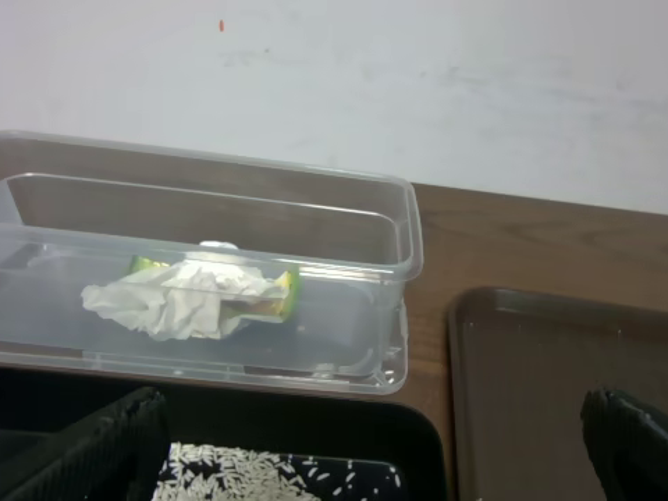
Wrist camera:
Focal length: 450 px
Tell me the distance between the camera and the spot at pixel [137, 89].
58.9 cm or so.
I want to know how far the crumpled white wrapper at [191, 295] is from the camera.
Looks like 27.9 cm.
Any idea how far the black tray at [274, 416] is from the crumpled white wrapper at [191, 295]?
8.8 cm or so.
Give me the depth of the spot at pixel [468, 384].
Depth: 31.1 cm.
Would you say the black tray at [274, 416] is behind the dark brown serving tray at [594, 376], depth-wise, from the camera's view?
No
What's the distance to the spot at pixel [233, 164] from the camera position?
Estimated at 35.8 cm.
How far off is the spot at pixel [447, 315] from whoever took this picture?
It's 36.5 cm away.
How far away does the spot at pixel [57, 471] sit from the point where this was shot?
Around 7.1 cm.
